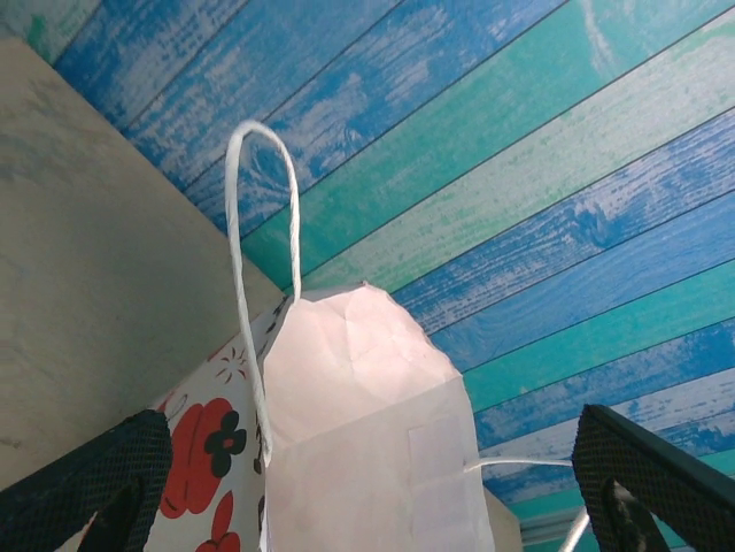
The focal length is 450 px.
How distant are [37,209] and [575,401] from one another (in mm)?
769

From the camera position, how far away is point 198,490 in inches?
8.20

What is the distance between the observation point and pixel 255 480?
0.184m

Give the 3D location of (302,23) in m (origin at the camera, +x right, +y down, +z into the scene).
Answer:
(-0.069, -0.261, 0.459)

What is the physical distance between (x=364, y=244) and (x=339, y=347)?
0.305 metres

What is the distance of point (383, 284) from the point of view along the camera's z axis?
0.639 metres

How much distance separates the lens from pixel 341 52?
0.472m

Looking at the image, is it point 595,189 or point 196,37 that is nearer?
point 196,37

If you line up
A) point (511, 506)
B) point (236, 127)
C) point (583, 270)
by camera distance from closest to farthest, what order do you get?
point (236, 127) < point (583, 270) < point (511, 506)

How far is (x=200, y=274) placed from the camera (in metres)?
0.525

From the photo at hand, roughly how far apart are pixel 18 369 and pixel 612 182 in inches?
23.93

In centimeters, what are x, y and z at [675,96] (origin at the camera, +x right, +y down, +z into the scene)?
(31.9, -18.8, 46.2)

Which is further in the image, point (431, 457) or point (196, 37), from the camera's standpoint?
point (196, 37)

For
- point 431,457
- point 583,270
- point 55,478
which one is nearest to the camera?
point 55,478

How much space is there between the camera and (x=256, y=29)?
466 millimetres

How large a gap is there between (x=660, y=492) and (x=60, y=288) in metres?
0.448

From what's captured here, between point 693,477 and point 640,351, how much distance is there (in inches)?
27.39

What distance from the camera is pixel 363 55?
18.55 inches

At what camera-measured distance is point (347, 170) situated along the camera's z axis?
0.547 m

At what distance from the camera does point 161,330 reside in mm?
451

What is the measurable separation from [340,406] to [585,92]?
40.7cm

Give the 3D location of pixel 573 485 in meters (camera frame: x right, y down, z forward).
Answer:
(0.394, 0.404, 0.858)

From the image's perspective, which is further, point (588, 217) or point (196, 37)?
point (588, 217)
